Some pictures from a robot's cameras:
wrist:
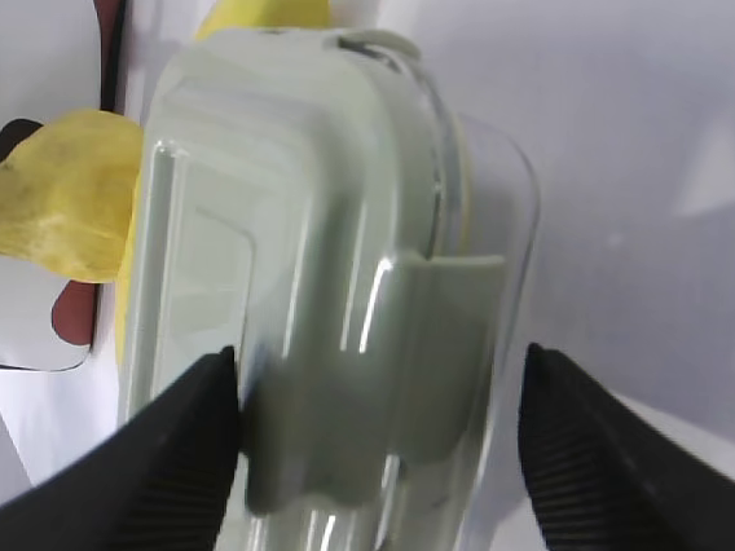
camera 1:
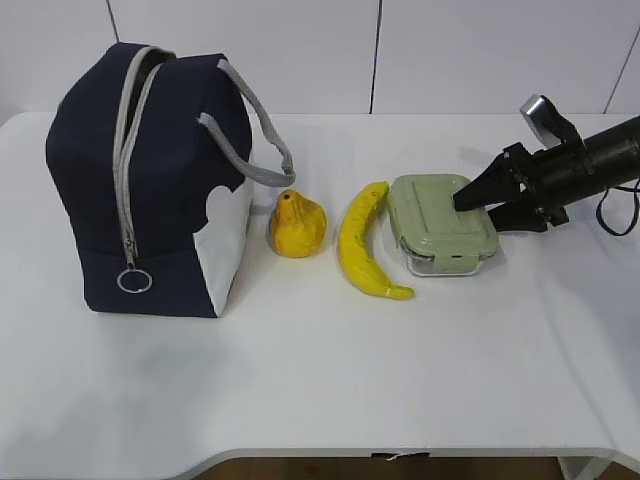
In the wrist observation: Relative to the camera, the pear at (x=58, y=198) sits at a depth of 9.8 in.
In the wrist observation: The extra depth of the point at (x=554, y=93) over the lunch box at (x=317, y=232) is 1.9 in.
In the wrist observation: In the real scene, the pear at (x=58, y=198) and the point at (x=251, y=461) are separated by 7.1 in, point to point.
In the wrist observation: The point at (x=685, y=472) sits 3.0 in from the camera.
